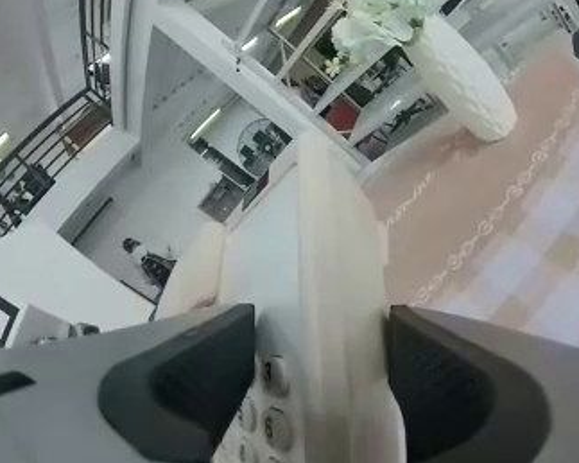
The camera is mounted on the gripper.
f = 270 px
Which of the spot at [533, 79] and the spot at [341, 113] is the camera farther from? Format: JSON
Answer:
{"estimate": "spot at [341, 113]"}
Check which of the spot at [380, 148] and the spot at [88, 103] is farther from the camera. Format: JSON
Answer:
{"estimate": "spot at [88, 103]"}
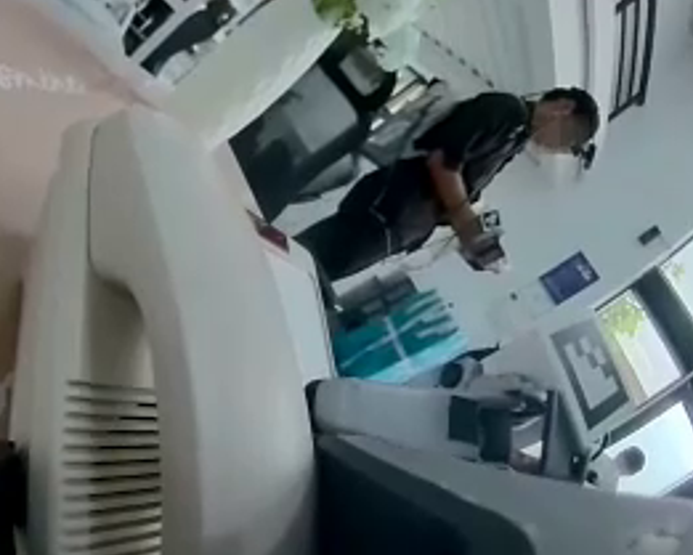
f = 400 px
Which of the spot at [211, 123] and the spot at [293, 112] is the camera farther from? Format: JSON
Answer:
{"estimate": "spot at [293, 112]"}
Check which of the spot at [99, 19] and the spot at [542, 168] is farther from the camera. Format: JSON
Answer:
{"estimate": "spot at [542, 168]"}
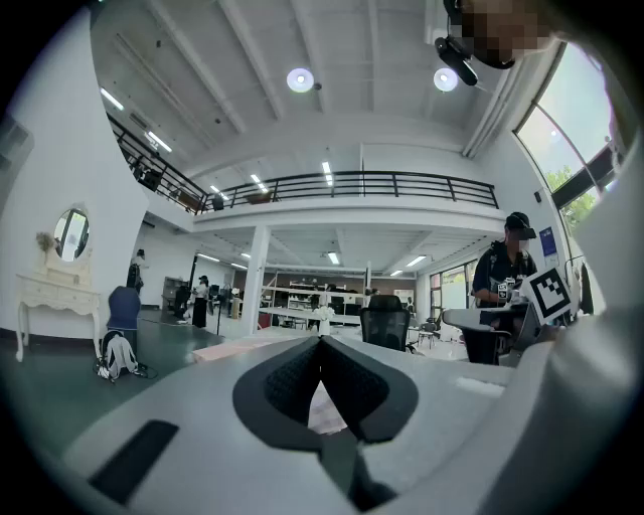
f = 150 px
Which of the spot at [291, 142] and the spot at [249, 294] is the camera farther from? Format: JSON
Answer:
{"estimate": "spot at [291, 142]"}
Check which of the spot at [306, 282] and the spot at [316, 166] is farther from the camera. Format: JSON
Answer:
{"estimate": "spot at [306, 282]"}
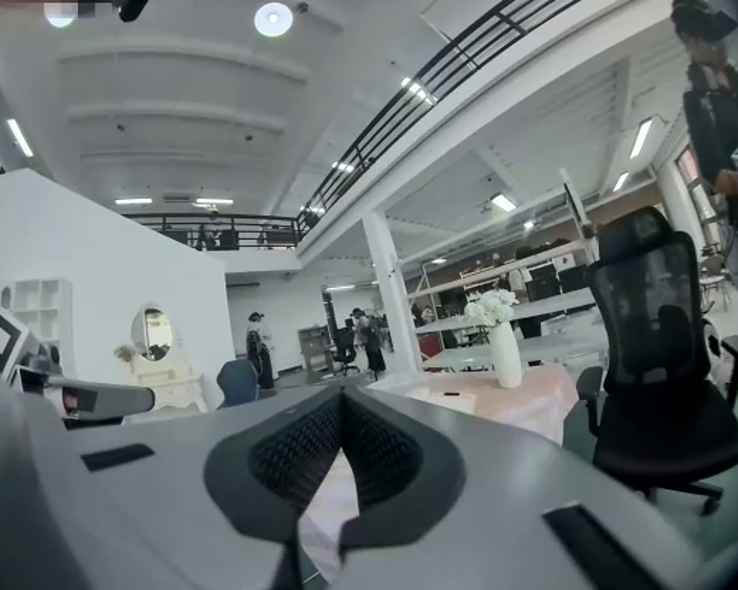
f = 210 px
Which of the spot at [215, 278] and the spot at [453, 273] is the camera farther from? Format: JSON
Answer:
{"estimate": "spot at [453, 273]"}
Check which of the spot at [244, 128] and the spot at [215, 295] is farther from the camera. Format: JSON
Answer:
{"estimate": "spot at [244, 128]"}
